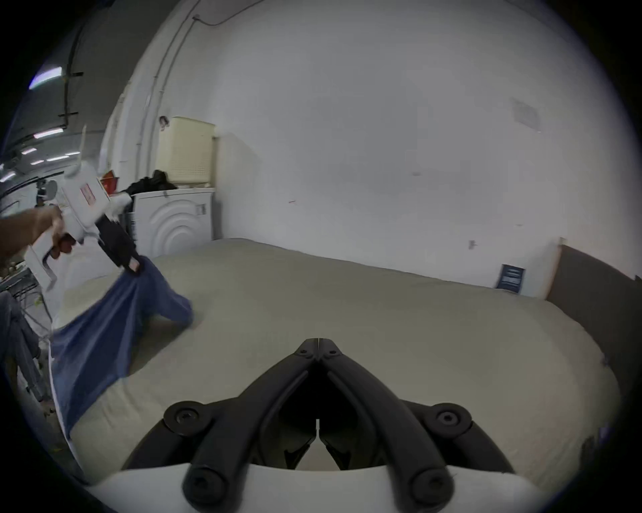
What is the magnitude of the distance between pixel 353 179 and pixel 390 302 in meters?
0.615

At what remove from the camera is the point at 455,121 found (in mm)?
598

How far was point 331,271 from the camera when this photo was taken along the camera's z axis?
0.790 meters

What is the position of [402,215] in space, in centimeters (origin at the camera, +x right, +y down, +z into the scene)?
(38.6, -19.4, 83.5)

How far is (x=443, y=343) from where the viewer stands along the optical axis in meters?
0.365

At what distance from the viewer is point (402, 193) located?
80.7cm

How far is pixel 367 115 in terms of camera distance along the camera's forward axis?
2.478ft

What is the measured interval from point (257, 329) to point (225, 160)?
128.4cm

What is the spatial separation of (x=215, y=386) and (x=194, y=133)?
1.417 meters

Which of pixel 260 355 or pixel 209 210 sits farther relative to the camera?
pixel 209 210

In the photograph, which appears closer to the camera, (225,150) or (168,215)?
(168,215)

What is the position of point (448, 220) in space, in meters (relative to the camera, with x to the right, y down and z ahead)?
(0.597, -0.172, 0.753)

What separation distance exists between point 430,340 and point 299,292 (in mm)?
395

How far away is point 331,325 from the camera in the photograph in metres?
0.434

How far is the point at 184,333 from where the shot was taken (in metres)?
0.325

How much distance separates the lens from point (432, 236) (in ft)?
2.633

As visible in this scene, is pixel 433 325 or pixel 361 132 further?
pixel 361 132

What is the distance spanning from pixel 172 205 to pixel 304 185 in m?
0.787

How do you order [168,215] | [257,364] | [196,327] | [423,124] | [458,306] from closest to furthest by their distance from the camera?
[257,364] < [196,327] < [458,306] < [423,124] < [168,215]

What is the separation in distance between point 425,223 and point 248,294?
80.1 cm

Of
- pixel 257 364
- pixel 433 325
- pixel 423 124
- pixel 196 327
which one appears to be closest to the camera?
pixel 257 364

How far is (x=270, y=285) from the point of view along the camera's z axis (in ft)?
2.008

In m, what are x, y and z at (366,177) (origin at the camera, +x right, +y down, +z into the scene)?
(0.221, -0.384, 0.850)
